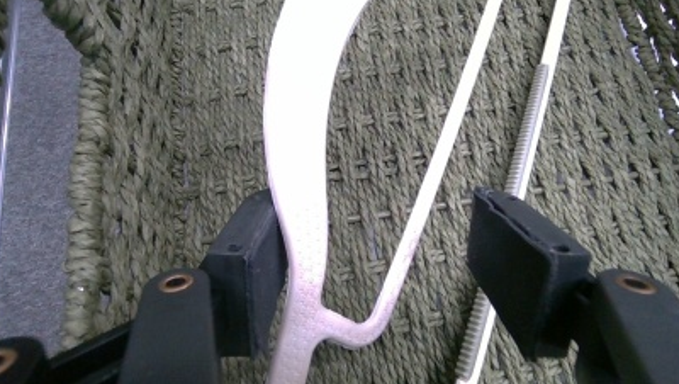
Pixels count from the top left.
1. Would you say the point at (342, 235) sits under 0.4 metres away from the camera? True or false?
true
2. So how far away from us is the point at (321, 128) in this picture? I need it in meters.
~0.082 metres
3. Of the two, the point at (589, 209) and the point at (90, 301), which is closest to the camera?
the point at (90, 301)
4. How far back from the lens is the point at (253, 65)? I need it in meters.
~0.187 metres
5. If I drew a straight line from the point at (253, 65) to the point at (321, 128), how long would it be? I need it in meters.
~0.123 metres
